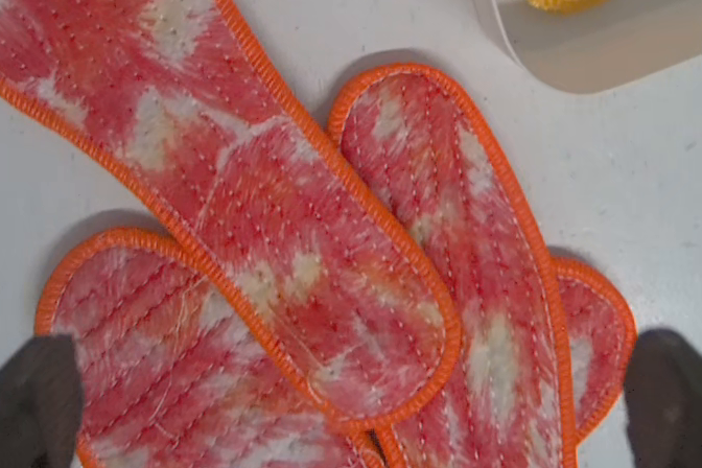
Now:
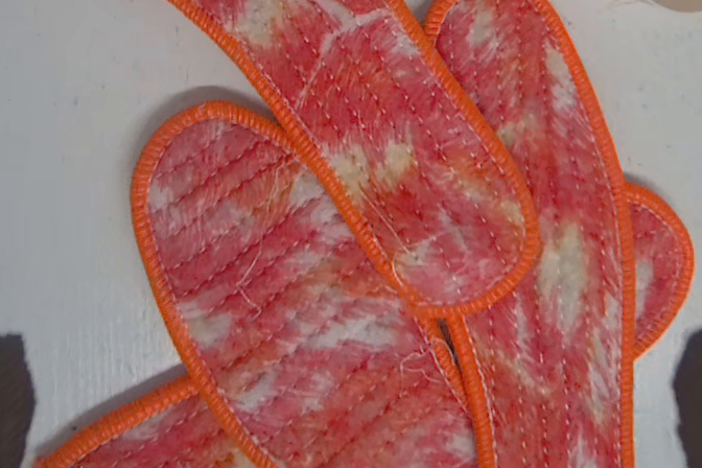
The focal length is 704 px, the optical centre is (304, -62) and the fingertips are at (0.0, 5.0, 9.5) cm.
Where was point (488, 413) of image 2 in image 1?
out of view
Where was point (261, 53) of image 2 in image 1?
[155, 177]
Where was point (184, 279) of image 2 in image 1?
[97, 417]
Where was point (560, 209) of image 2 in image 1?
[485, 299]
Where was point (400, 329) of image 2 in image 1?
[326, 444]
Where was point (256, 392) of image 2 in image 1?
out of view
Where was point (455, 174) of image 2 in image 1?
[368, 280]
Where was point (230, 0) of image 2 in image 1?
[118, 125]
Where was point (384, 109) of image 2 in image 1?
[288, 219]
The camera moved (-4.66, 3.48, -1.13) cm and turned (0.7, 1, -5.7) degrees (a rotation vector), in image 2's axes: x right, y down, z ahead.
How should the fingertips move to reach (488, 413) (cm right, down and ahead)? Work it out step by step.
In image 1: out of view, so can't triangulate
Depth ~ 25.3 cm
Right of the camera ~ 6.5 cm
Down from the camera ~ 16.0 cm
From the fingertips = (right, down, depth) - fingertips = (6.5, 16.0, 25.3) - (0.0, 5.0, 9.5) = (6.5, 11.0, 15.8) cm
Between the fingers? no
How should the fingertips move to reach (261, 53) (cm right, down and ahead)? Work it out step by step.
In image 1: (155, 177)
Lens distortion: small
Without the rotation = (155, 177) rotated by (-0.7, -1, 5.7) degrees = (118, 171)
Disparity in x = 118 - 261 = -143 px
Pixels from centre = 118 - 304 = -186 px
Depth = (focal length * move right - pixels from centre * move ahead) / disparity = (704 * (-4.66) - (-186) * (-1.13)) / (-143) = (-3280.64 - 210.18) / (-143) = -3490.82 / (-143) = 24.4 cm
Right of the camera ~ -1.5 cm
Down from the camera ~ 3.8 cm
From the fingertips = (right, down, depth) - fingertips = (-1.5, 3.8, 24.4) - (0.0, 5.0, 9.5) = (-1.5, -1.2, 14.9) cm
Between the fingers? no
